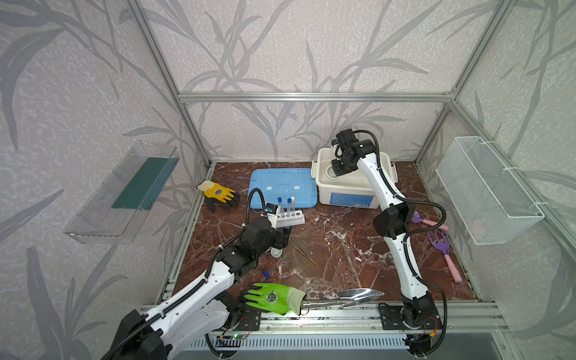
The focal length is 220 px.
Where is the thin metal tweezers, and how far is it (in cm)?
(302, 251), 90.3 cm
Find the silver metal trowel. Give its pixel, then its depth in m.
(346, 298), 0.800 m
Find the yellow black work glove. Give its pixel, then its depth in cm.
(215, 195), 106.5 cm
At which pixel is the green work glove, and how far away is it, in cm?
(282, 299), 78.6 cm
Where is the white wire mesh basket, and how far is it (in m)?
(490, 202), 0.652 m
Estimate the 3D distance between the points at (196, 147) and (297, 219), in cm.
65.8
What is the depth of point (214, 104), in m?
1.02
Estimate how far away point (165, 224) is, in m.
0.92
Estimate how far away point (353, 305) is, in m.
0.79
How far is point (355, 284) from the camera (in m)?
0.83
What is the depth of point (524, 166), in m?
0.69
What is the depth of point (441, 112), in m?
1.03
